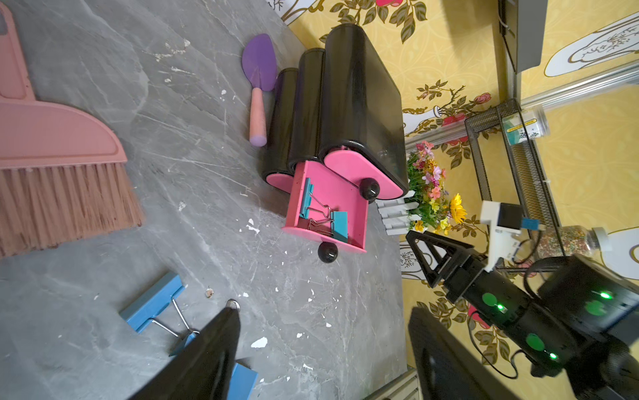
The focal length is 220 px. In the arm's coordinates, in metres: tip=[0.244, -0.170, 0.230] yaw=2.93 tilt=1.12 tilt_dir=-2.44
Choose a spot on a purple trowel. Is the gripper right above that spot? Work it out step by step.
Purple trowel: at (258, 56)
Going straight down, the gripper lands at: (156, 294)
Offset right in the image ≈ 0.084 m
Offset up in the image ≈ 0.360 m
Image right, in the arm's axes = (cos(yaw), sin(yaw)) = (cos(2.93), sin(2.93)) = (-0.978, 0.210)
Image up, in the arm's axes = (-sin(yaw), cos(yaw)) = (-0.210, -0.978)
Move = offset right × image right + offset up × image up = 0.084 × (-0.978, 0.210) + 0.360 × (-0.210, -0.978) = (-0.158, -0.334) m
New position = tip + move = (0.244, -0.170) + (-0.158, -0.334) = (0.086, -0.504) m
Distance to move = √((-0.158)² + (-0.334)²) = 0.369 m
Lined up (within 0.02 m)? 0.369 ≥ 0.02, so no
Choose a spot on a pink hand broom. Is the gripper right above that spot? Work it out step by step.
Pink hand broom: at (67, 196)
Going straight down, the gripper lands at: (156, 294)
Offset right in the image ≈ -0.078 m
Offset up in the image ≈ 0.077 m
Image right, in the arm's axes = (cos(yaw), sin(yaw)) = (cos(2.93), sin(2.93)) = (-0.978, 0.210)
Image up, in the arm's axes = (-sin(yaw), cos(yaw)) = (-0.210, -0.978)
Move = offset right × image right + offset up × image up = -0.078 × (-0.978, 0.210) + 0.077 × (-0.210, -0.978) = (0.060, -0.092) m
New position = tip + move = (0.244, -0.170) + (0.060, -0.092) = (0.304, -0.262) m
Distance to move = √(0.060² + (-0.092)²) = 0.110 m
Lined up (within 0.02 m)? 0.110 ≥ 0.02, so no
